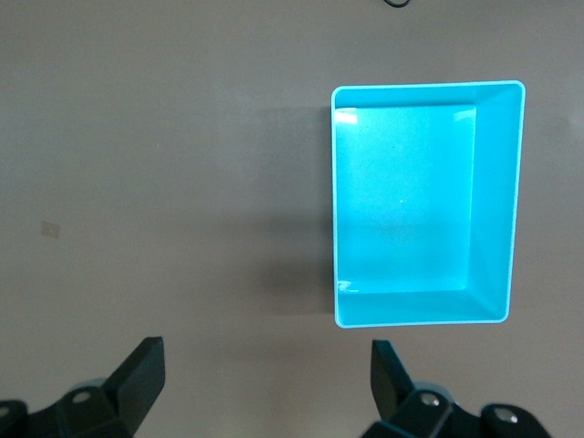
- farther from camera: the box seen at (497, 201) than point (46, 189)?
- No.
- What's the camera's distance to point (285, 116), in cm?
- About 54 centimetres.
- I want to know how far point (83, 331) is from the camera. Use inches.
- About 23 inches.
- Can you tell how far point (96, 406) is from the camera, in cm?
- About 10 centimetres.
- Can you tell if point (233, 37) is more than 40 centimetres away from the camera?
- Yes.
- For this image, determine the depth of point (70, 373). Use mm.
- About 608 millimetres.
